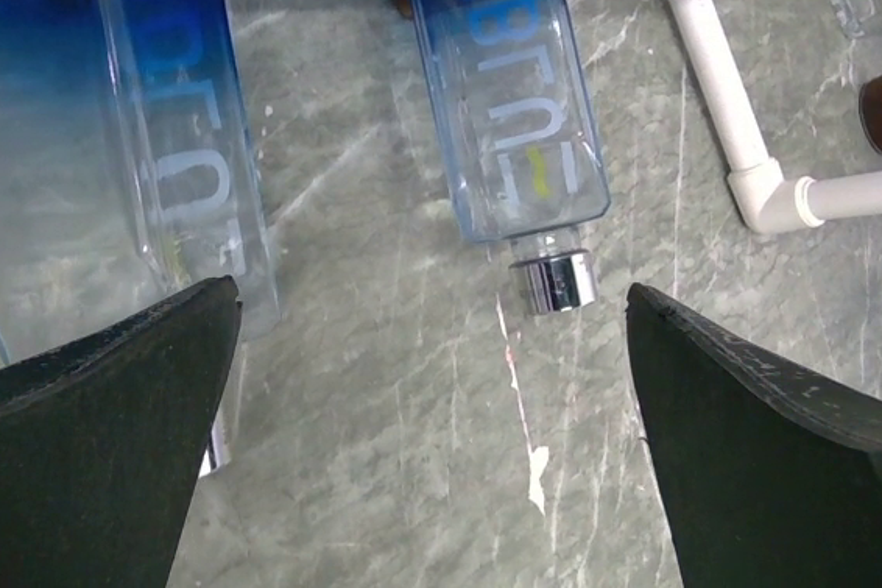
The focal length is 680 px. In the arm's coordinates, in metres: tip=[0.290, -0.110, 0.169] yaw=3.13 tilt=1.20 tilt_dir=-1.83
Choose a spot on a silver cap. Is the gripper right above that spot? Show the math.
Silver cap: pixel (558, 279)
Where the gripper would land: (244, 335)
Offset right in the picture ≈ 0.100 m
Offset up in the picture ≈ 0.021 m
Picture right, in the arm's axes = (cos(yaw), sin(yaw)) = (cos(3.13), sin(3.13)) = (-1.000, 0.012)
Picture up, in the arm's axes = (-sin(yaw), cos(yaw)) = (-0.012, -1.000)
Move = offset right × picture right + offset up × picture up = 0.100 × (-1.000, 0.012) + 0.021 × (-0.012, -1.000) = (-0.100, -0.020) m
New position = tip + move = (0.290, -0.110) + (-0.100, -0.020) = (0.190, -0.130) m
Distance to move = √((-0.100)² + (-0.020)²) = 0.102 m
Lined up (within 0.02 m)? 0.102 ≥ 0.02, so no
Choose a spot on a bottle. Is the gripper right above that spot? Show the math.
Bottle: pixel (511, 111)
Where the gripper would land: (244, 335)
Offset right in the picture ≈ 0.100 m
Offset up in the picture ≈ 0.103 m
Picture right, in the arm's axes = (cos(yaw), sin(yaw)) = (cos(3.13), sin(3.13)) = (-1.000, 0.012)
Picture up, in the arm's axes = (-sin(yaw), cos(yaw)) = (-0.012, -1.000)
Move = offset right × picture right + offset up × picture up = 0.100 × (-1.000, 0.012) + 0.103 × (-0.012, -1.000) = (-0.101, -0.102) m
New position = tip + move = (0.290, -0.110) + (-0.101, -0.102) = (0.189, -0.212) m
Distance to move = √((-0.101)² + (-0.102)²) = 0.144 m
Lined up (within 0.02 m)? 0.144 ≥ 0.02, so no
